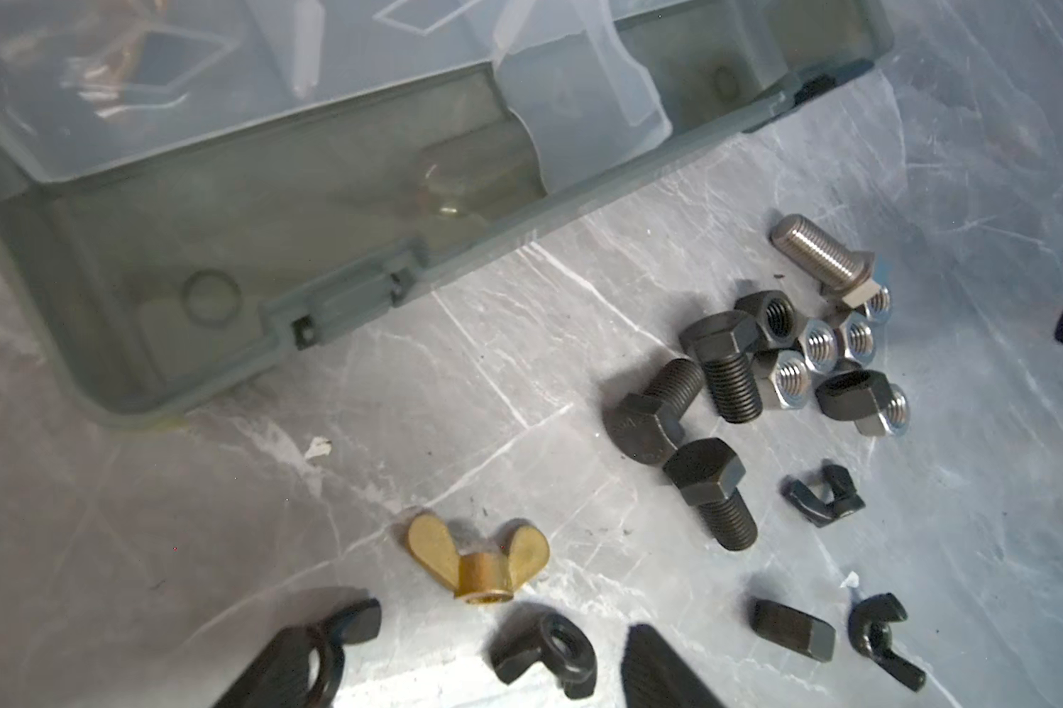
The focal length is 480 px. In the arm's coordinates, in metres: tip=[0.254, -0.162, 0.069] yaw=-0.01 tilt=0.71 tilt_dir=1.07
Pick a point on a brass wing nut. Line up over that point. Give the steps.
Brass wing nut: pixel (482, 577)
Going straight down, the gripper lands at: (392, 585)
Gap right in the picture ~ 0.023 m
Gap up in the picture ~ 0.004 m
Picture right, in the arm's axes = (cos(yaw), sin(yaw)) = (cos(-0.01), sin(-0.01)) = (1.000, -0.010)
Picture up, in the arm's axes = (-sin(yaw), cos(yaw)) = (0.010, 1.000)
Move = gap right * picture right + gap up * picture up = 0.023 * (1.000, -0.010) + 0.004 * (0.010, 1.000) = (0.023, 0.004) m
Goal = tip + move = (0.254, -0.162) + (0.023, 0.004) = (0.277, -0.158) m
Distance to move = sqrt(0.023**2 + 0.004**2) = 0.023 m
Lined up before moving (within 0.02 m)? 0.023 >= 0.02, so no
